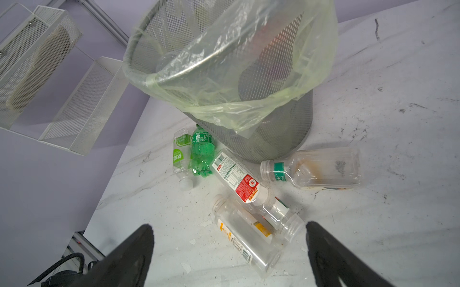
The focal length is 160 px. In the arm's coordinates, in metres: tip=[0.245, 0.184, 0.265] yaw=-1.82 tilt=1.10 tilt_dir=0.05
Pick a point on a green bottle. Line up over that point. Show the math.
Green bottle: pixel (202, 138)
Where the gripper would land: (292, 240)
Offset right in the picture ~ -0.176 m
Offset up in the picture ~ 0.215 m
Picture right, in the arm's axes = (cos(yaw), sin(yaw)) = (cos(-1.82), sin(-1.82)) = (-0.247, -0.969)
Picture up, in the arm's axes = (-sin(yaw), cos(yaw)) = (0.969, -0.247)
Move = offset right * picture right + offset up * picture up = -0.176 * (-0.247, -0.969) + 0.215 * (0.969, -0.247) = (0.252, 0.117) m
New position = tip + move = (0.245, 0.184) + (0.252, 0.117) = (0.497, 0.301) m
Distance to move = sqrt(0.252**2 + 0.117**2) = 0.278 m
Lined up already (within 0.02 m)? 0.278 >= 0.02, so no
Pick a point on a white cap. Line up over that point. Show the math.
White cap: pixel (186, 183)
Where the gripper would land: (292, 240)
Offset right in the picture ~ -0.231 m
Offset up in the picture ~ 0.118 m
Picture right, in the arm's axes = (cos(yaw), sin(yaw)) = (cos(-1.82), sin(-1.82)) = (-0.247, -0.969)
Picture up, in the arm's axes = (-sin(yaw), cos(yaw)) = (0.969, -0.247)
Move = offset right * picture right + offset up * picture up = -0.231 * (-0.247, -0.969) + 0.118 * (0.969, -0.247) = (0.171, 0.195) m
New position = tip + move = (0.245, 0.184) + (0.171, 0.195) = (0.416, 0.379) m
Distance to move = sqrt(0.171**2 + 0.195**2) = 0.259 m
Lined up already (within 0.02 m)? 0.259 >= 0.02, so no
